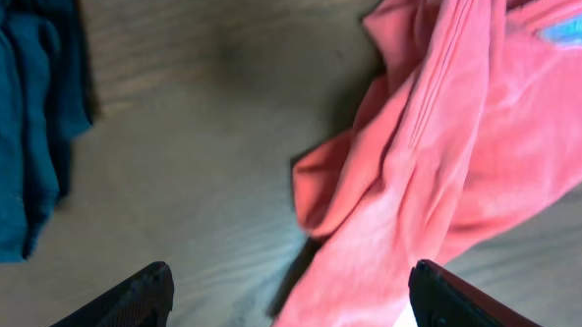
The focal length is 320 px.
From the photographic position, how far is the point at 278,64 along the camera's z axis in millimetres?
275

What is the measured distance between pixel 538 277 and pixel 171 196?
1.074ft

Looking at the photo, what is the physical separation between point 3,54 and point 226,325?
26.5 centimetres

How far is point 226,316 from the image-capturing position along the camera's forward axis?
279mm

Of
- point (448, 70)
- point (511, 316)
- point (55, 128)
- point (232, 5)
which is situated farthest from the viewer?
point (232, 5)

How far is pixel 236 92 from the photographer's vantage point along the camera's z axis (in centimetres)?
27.6

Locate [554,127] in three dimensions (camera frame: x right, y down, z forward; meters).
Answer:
(0.214, -0.029, 0.255)

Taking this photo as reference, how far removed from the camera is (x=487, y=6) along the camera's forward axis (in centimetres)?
22.6

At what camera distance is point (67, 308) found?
0.280 m

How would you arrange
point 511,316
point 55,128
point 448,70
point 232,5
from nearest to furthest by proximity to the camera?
point 511,316 < point 448,70 < point 55,128 < point 232,5

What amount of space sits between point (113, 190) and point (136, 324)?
0.236m

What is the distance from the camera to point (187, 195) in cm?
27.7

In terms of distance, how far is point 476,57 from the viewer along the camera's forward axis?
22.6cm

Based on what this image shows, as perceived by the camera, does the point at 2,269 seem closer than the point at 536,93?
No

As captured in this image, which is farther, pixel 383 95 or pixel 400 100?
pixel 383 95

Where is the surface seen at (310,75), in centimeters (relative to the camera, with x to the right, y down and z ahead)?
(1.6, -7.6, 27.5)

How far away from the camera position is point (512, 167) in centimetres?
25.3

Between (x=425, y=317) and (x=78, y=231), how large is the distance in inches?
11.65

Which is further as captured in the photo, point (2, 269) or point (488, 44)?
point (2, 269)

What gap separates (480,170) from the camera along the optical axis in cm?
25.5

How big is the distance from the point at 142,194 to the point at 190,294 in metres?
0.097

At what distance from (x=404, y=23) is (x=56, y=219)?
0.342 m

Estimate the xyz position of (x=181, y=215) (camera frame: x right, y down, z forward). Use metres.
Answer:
(-0.095, 0.045, 0.278)
